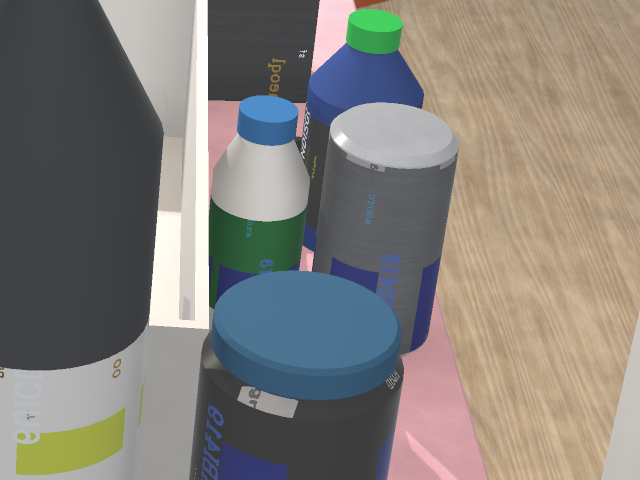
[INFO] the bottle near <257, 198> camera depth (m): 0.978
[INFO] the can near <388, 207> observed depth (m): 0.970
[INFO] camera distance difference the spot at pixel <447, 291> vs the spot at pixel <27, 136> (m): 1.629
[INFO] range the spot at pixel <571, 19> to the can near <388, 207> (m): 2.133
[INFO] sensor-to-jar near <298, 382> distance (m): 0.736
[INFO] measured depth of the spot at pixel <232, 467> (m): 0.762
[INFO] larger camera distance the spot at pixel <571, 19> or the spot at pixel <181, 311>: spot at pixel <571, 19>
